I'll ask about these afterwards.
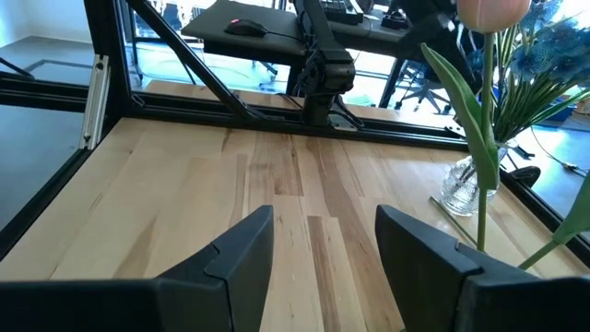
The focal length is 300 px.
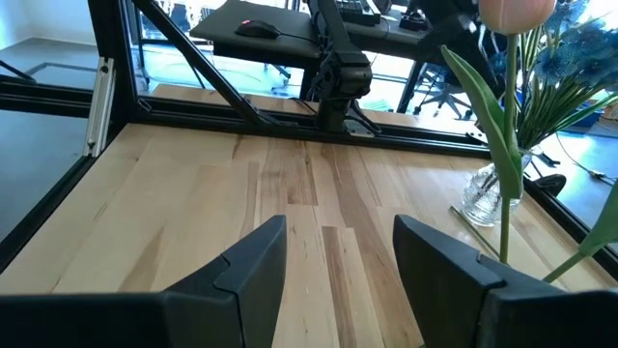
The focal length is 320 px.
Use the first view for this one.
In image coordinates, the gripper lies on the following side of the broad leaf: left.
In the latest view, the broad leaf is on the right.
